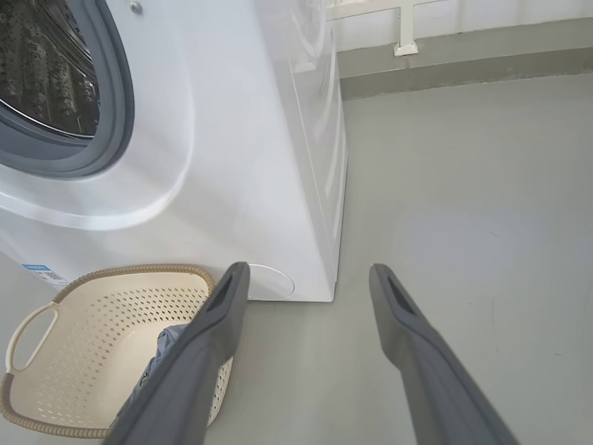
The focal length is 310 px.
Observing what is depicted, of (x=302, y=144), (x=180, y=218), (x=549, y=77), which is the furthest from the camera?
(x=549, y=77)

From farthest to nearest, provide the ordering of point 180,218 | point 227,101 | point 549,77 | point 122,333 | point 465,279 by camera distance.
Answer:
point 549,77
point 122,333
point 465,279
point 180,218
point 227,101

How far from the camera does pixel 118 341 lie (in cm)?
54.1

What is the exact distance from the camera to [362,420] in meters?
0.372

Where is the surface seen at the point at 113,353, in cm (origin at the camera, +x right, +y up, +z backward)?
(-32.4, -23.1, -52.9)

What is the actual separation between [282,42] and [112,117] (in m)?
0.186

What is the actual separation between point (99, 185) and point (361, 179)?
49.7cm

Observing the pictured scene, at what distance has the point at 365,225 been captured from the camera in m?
0.585

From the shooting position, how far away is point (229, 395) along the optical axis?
1.426ft

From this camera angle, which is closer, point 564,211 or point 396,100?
point 564,211

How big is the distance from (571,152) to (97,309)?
93.9 centimetres

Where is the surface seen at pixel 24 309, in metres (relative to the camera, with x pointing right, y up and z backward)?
(-0.595, -0.191, -0.644)

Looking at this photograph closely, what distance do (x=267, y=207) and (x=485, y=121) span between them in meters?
0.652

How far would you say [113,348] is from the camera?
532mm

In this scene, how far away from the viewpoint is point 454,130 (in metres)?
0.715

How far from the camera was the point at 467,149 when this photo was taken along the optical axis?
0.660 meters

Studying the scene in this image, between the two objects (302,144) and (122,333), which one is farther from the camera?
(122,333)

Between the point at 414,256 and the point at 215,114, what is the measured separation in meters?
0.401

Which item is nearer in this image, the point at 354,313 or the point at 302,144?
the point at 302,144

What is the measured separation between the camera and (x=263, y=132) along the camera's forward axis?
0.265 meters

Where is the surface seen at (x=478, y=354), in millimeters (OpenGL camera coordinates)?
(239, -174, -389)

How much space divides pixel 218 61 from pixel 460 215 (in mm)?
494

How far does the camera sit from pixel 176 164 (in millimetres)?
324
